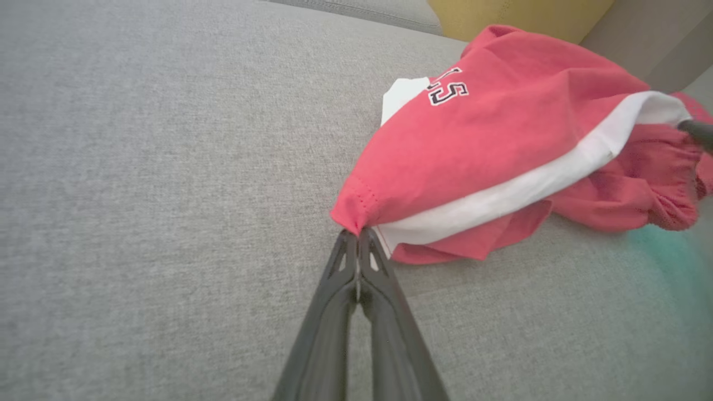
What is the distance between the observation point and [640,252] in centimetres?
20.5

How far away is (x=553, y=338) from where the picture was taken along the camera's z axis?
0.143m

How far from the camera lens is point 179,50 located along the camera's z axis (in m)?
0.179

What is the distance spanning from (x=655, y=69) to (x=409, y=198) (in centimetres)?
80.9

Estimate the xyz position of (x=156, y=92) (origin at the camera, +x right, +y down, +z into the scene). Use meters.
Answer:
(-0.113, -0.068, 0.150)

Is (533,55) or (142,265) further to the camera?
(533,55)

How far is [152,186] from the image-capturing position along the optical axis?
0.119 metres

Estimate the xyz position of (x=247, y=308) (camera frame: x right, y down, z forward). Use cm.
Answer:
(-4.3, 3.8, 10.6)

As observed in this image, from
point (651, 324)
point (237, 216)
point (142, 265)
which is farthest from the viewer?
point (651, 324)

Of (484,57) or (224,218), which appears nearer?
(224,218)

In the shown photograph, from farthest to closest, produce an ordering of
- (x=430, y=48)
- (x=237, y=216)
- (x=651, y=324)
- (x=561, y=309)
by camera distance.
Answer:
(x=430, y=48) → (x=651, y=324) → (x=561, y=309) → (x=237, y=216)

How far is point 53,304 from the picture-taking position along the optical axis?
0.289 ft

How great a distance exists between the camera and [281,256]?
0.394ft

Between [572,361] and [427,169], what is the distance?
0.438 feet

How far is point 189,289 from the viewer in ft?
0.339

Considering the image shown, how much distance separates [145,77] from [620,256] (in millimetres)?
340

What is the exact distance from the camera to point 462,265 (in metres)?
0.145

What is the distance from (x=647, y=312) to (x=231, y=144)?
0.290 metres

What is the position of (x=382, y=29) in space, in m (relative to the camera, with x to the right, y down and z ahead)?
(0.031, -0.214, 0.313)

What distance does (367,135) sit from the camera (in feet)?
0.580

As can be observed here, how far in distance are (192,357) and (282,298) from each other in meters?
0.036

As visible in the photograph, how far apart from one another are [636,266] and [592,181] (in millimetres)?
80

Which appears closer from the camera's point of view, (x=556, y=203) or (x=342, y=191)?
(x=342, y=191)
